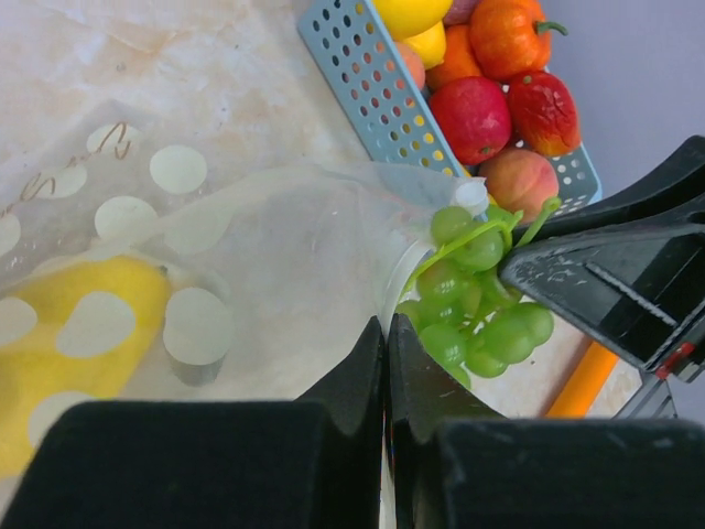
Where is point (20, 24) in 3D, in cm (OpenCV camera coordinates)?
(-18.5, -13.4, 27.9)

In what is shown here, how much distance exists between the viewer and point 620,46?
61.8 cm

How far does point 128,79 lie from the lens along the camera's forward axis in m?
0.307

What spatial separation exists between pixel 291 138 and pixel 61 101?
0.148m

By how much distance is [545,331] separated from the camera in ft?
0.612

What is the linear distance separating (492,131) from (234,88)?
0.218 m

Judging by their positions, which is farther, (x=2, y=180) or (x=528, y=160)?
(x=528, y=160)

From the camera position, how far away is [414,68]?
0.370 metres

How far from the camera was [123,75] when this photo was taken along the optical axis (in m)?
0.306

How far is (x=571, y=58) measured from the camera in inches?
26.51

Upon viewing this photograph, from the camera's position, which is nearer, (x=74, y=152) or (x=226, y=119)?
(x=74, y=152)

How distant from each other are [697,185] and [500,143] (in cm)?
23.9

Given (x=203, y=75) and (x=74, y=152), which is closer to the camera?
(x=74, y=152)

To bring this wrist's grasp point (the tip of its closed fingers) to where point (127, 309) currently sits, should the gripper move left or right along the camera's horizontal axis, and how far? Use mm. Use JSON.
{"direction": "left", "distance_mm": 116}

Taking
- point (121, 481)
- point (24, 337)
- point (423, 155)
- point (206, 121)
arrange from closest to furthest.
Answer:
1. point (121, 481)
2. point (24, 337)
3. point (206, 121)
4. point (423, 155)

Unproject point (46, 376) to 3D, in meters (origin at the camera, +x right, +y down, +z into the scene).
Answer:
(-0.128, 0.047, 0.209)

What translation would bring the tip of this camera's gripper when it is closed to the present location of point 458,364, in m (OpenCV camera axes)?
(0.029, 0.019, 0.031)

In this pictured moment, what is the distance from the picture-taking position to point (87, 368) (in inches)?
8.52

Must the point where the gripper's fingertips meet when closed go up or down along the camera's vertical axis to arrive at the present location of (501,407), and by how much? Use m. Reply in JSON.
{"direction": "down", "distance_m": 0.120}

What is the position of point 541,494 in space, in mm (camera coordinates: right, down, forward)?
(12, 15, 29)

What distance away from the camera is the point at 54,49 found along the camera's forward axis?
0.286 metres

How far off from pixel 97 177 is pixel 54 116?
0.140ft

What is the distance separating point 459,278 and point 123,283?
0.156 meters

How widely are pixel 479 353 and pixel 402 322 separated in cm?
6.2

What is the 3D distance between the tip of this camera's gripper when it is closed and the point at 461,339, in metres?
0.048

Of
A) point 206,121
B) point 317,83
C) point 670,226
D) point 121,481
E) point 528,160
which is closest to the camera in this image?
point 121,481

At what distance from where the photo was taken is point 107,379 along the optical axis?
0.220m
